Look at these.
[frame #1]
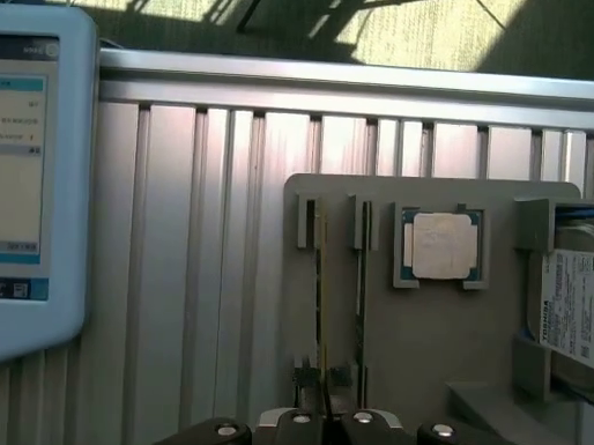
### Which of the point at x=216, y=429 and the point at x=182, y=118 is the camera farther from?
point at x=182, y=118

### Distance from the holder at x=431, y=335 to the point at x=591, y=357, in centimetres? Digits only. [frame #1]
10

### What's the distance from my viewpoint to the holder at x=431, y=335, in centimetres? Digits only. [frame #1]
31

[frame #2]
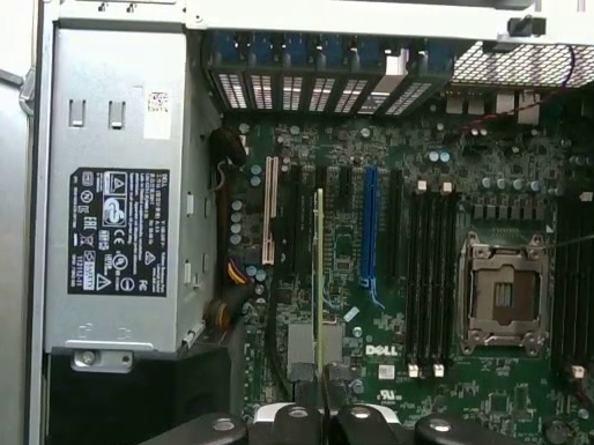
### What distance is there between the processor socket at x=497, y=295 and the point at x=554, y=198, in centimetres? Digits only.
10

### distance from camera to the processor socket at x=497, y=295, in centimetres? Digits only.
38

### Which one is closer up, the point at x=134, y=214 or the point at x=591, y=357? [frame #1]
point at x=591, y=357

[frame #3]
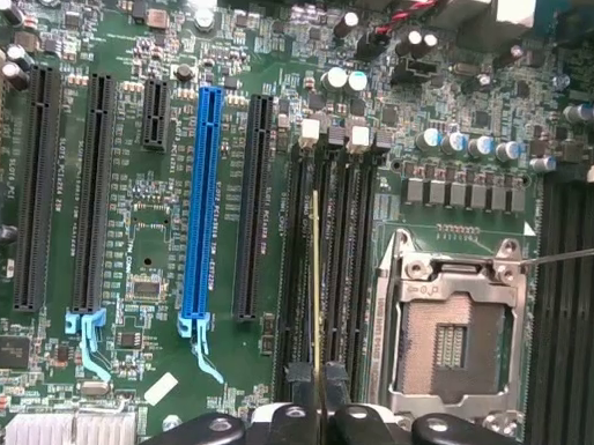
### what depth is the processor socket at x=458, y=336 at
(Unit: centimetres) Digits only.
21

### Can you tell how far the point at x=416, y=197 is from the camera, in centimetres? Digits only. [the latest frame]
20

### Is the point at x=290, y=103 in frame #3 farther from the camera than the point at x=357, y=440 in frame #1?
yes

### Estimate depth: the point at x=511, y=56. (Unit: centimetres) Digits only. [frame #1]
118

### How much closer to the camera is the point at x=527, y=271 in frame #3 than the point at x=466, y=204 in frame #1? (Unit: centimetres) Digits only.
9

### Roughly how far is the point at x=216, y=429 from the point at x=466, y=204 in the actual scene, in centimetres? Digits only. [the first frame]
25

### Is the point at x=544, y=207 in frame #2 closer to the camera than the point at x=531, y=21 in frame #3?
no

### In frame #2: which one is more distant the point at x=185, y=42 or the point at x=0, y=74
point at x=0, y=74

